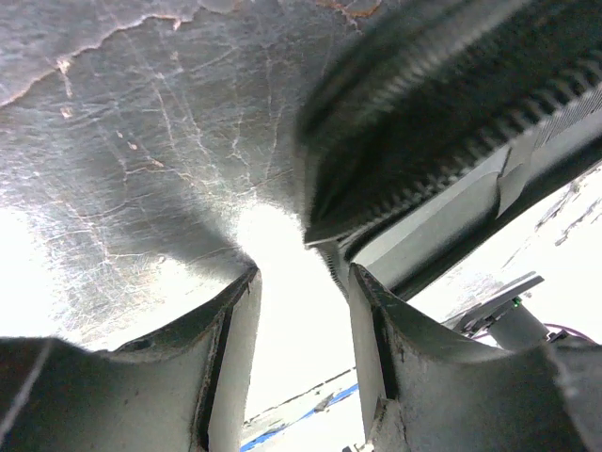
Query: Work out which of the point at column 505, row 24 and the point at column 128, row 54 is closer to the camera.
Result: The point at column 128, row 54
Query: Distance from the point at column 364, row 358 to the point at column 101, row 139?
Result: Roughly 8.9 cm
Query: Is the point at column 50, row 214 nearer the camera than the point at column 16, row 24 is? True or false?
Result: False
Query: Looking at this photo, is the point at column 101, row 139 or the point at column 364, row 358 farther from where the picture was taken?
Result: The point at column 364, row 358
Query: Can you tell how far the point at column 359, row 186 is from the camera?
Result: Roughly 13.3 cm
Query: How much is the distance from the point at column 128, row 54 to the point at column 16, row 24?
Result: Roughly 1.7 cm
